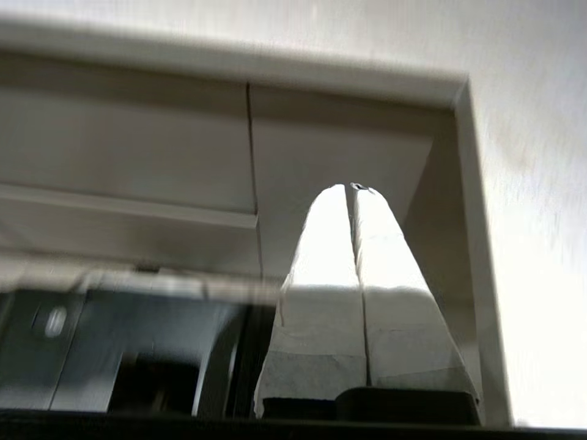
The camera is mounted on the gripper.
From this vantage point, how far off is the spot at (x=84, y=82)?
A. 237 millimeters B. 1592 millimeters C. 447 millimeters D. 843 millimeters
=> C. 447 millimeters
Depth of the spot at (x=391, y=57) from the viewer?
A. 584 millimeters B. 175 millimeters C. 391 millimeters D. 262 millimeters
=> C. 391 millimeters
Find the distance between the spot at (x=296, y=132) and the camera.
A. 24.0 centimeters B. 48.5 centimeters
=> B. 48.5 centimeters
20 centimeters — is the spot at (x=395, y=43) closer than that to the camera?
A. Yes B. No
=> B. No
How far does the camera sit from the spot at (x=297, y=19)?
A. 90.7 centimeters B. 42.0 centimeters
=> B. 42.0 centimeters
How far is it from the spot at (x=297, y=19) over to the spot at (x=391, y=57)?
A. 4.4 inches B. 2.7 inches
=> A. 4.4 inches
